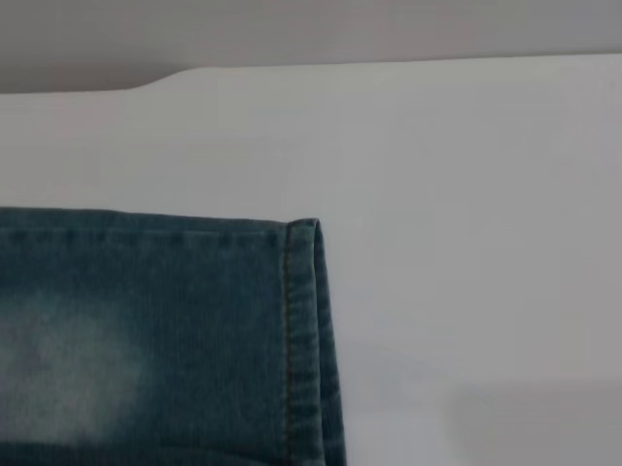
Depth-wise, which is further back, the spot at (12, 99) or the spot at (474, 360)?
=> the spot at (12, 99)
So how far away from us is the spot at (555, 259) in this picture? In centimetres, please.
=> about 33.0 cm
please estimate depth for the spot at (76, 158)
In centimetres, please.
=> about 38.5 cm
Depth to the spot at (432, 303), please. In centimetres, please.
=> about 31.4 cm
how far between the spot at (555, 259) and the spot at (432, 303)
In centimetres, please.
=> about 7.6 cm
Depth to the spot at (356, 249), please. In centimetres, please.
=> about 33.7 cm
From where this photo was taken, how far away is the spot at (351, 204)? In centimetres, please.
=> about 35.8 cm
